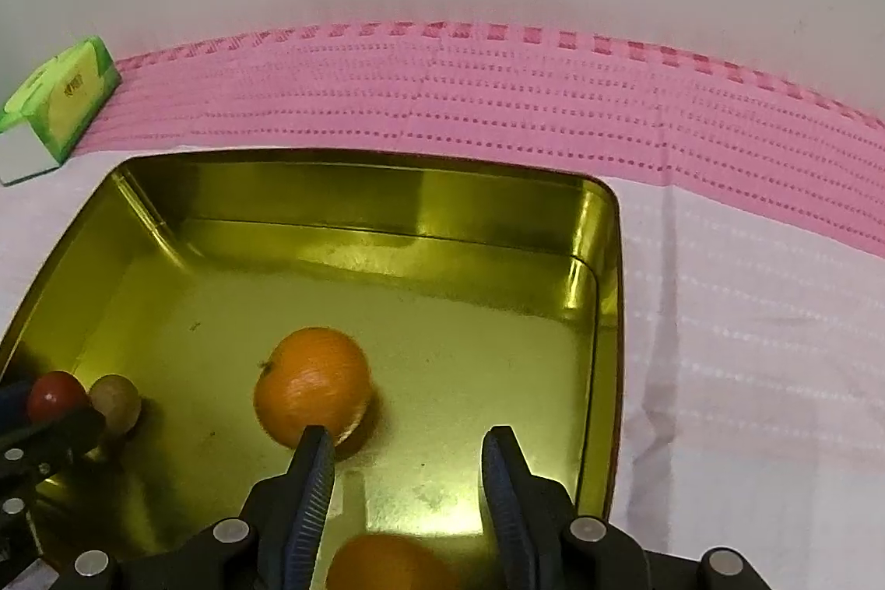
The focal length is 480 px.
[INFO] the orange near (313,385) span across: 3.6 centimetres
[INFO] measured depth of the orange near (313,385): 14.2 centimetres
